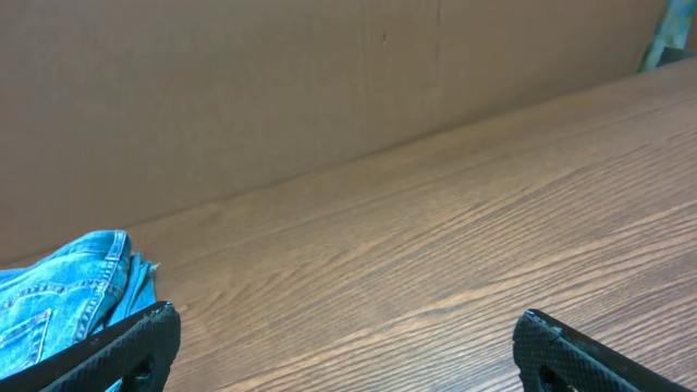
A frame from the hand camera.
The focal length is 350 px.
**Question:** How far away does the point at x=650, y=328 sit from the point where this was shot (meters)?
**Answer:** I'd say 0.261 m.

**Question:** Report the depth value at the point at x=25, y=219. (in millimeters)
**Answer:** 522 mm.

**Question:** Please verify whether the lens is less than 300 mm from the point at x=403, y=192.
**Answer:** No

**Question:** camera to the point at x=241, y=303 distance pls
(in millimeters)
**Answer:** I'd say 369 mm.

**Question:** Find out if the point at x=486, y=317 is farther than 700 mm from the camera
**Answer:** No

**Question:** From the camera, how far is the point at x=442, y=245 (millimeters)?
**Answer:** About 389 mm.

